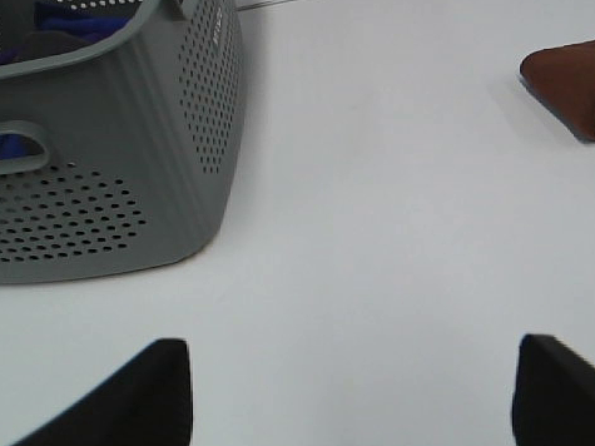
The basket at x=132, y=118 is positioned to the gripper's left.
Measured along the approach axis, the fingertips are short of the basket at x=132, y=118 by 25.4 centimeters.
